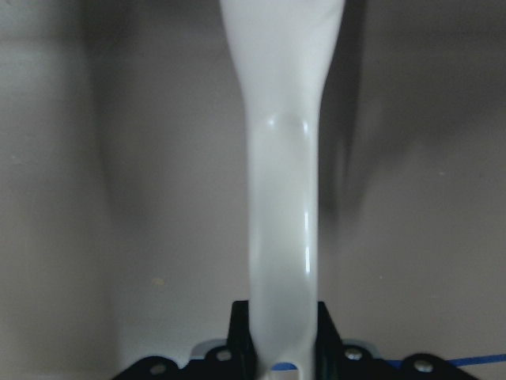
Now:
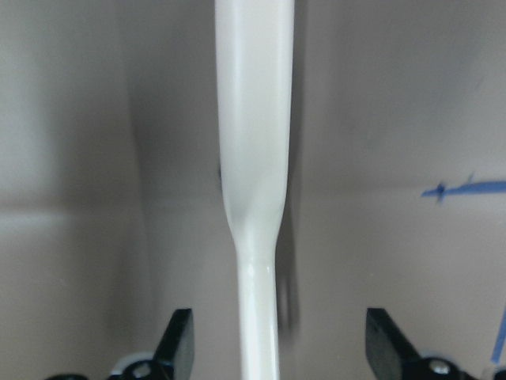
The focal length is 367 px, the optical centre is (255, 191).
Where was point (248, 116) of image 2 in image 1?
out of view
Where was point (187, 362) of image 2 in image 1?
on the gripper
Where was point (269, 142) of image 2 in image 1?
out of view
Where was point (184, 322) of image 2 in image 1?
on the gripper
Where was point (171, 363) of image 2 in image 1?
on the gripper
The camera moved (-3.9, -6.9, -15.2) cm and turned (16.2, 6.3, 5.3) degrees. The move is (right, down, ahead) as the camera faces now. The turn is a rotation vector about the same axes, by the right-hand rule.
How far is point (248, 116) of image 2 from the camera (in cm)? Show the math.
In image 1: out of view, so can't triangulate
Depth by eye ≈ 17.6 cm
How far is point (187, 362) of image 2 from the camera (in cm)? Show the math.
In image 1: it moves with the camera, so can't triangulate
Depth by eye ≈ 13.9 cm
